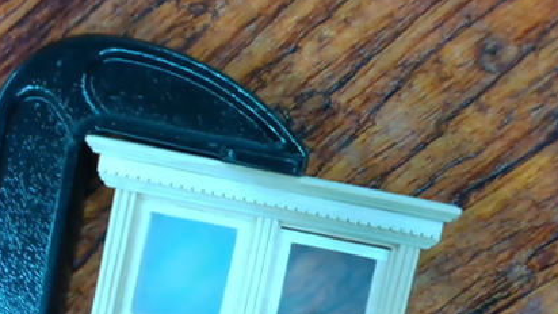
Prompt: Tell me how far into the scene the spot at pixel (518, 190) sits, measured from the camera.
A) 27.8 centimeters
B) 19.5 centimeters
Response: A

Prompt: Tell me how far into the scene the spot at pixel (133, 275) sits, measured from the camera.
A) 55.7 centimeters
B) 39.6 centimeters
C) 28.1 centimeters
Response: C

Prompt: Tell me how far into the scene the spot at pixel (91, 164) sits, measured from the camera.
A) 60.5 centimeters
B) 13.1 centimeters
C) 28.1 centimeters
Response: C

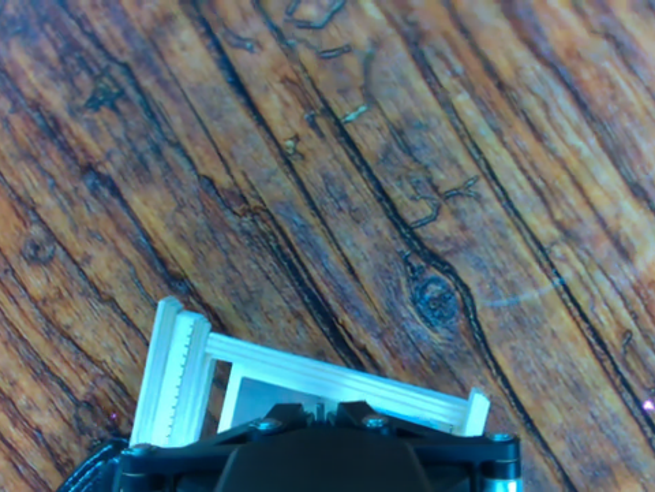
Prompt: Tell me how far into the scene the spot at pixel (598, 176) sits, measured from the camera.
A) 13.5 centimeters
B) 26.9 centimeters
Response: B

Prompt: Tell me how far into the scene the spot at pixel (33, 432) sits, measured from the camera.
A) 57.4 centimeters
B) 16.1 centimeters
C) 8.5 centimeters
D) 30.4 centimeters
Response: D

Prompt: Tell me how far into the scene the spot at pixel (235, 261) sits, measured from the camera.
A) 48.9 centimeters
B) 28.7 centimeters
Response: B

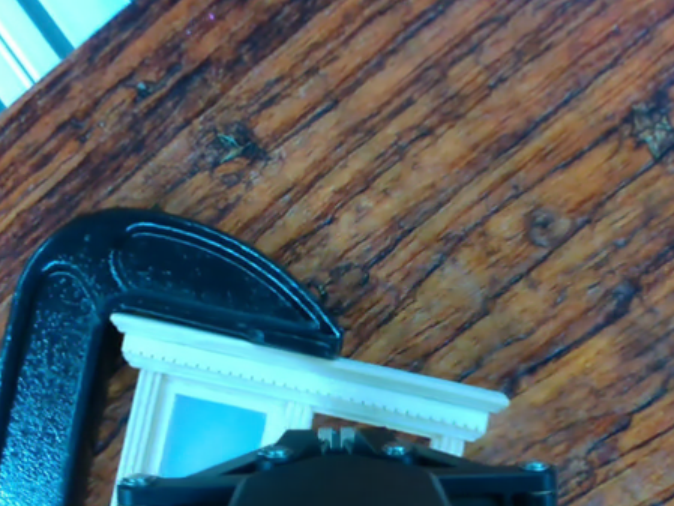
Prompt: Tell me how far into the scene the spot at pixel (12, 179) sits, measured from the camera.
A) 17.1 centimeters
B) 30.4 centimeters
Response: B

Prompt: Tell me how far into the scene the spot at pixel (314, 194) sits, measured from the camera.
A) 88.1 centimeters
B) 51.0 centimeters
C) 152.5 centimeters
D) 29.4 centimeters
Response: D

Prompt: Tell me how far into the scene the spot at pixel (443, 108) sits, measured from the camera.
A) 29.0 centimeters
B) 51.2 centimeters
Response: A

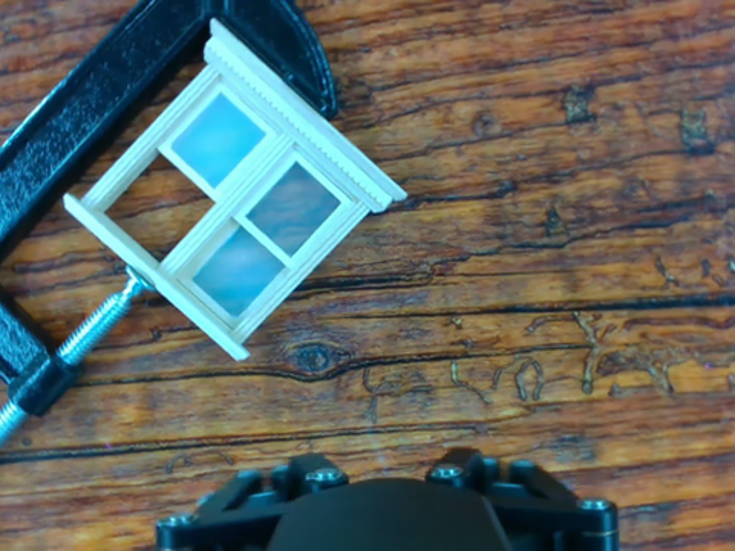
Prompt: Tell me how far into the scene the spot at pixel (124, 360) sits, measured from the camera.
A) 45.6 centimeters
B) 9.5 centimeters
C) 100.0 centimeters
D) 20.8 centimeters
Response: A

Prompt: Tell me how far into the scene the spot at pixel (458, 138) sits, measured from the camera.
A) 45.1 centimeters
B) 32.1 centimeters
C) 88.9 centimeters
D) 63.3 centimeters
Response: A

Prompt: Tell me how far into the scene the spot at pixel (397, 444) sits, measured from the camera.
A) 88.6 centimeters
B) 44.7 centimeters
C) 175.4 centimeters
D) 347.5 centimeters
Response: B

